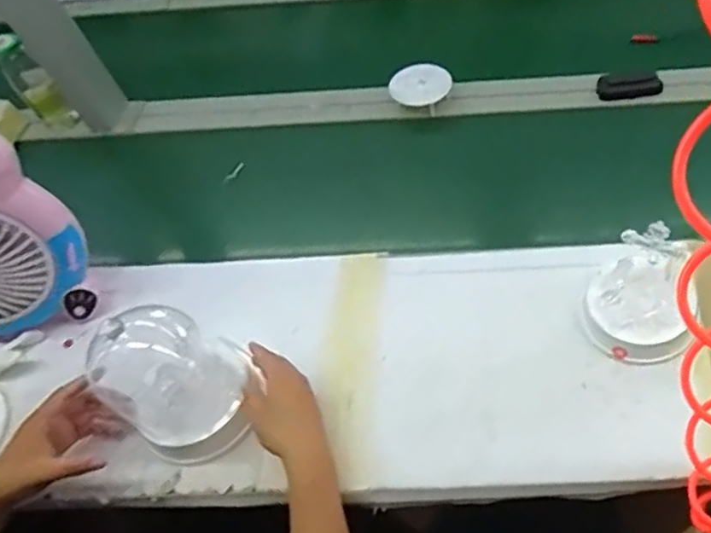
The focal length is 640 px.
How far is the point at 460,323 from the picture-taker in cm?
84.4

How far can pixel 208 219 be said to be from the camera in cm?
113.4

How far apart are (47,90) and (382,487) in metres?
0.883

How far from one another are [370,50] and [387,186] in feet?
1.575

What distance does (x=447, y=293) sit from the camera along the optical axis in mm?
867

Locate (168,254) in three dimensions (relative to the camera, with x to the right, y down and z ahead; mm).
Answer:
(-282, -17, 1116)

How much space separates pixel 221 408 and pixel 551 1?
110.5 cm

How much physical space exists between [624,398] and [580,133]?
1.552 feet

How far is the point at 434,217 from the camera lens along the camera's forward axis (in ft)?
3.715

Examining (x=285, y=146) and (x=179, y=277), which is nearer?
(x=179, y=277)

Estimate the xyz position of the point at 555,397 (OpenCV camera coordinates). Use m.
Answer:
(0.249, 0.164, 0.764)

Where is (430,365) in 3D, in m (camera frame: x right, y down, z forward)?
(0.101, 0.129, 0.828)

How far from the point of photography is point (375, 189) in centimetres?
114.9

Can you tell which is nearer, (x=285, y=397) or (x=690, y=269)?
(x=690, y=269)

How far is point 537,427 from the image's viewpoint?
29.66 inches

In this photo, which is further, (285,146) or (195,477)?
(285,146)

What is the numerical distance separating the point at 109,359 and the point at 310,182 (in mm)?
466

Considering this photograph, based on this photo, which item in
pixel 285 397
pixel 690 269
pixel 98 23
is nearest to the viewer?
pixel 690 269

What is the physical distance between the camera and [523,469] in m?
0.731

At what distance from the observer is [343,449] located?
0.788m

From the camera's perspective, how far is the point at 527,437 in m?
0.752

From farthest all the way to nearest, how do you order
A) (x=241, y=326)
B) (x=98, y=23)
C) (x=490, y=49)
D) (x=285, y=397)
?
(x=490, y=49)
(x=98, y=23)
(x=241, y=326)
(x=285, y=397)

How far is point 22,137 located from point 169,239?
1.176ft
